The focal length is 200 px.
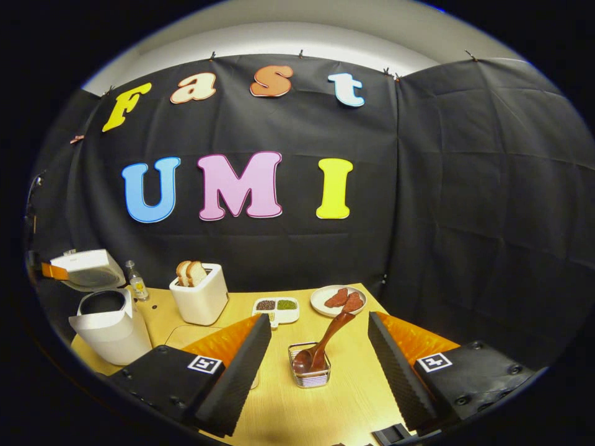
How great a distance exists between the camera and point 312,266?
2.995ft

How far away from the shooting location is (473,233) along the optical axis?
592 mm

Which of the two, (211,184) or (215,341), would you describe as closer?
(215,341)

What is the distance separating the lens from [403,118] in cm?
91.5

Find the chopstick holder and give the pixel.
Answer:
[313,381]

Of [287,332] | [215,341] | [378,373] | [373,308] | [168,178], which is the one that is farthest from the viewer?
[168,178]

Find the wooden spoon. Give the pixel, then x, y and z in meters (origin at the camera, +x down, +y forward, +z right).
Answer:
(324, 342), at (0.266, 0.320, 0.046)

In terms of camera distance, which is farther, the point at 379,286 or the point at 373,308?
the point at 379,286

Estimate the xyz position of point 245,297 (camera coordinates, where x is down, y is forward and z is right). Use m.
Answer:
(0.328, 0.710, -0.212)

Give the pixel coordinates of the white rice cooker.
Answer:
(106, 332)

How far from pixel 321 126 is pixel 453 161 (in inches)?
26.26

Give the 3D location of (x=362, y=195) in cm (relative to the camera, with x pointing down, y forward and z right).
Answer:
(-15.6, 93.1, 31.9)

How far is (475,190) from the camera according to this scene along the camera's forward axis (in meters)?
0.581

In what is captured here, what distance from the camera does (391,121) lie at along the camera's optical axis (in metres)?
0.943

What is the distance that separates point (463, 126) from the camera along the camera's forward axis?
584 mm

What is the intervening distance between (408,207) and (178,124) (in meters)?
1.239

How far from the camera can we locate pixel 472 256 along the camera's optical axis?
1.918ft

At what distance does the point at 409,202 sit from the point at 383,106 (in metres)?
0.691

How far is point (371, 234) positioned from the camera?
0.964 meters

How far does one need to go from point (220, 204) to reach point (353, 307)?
0.687 meters
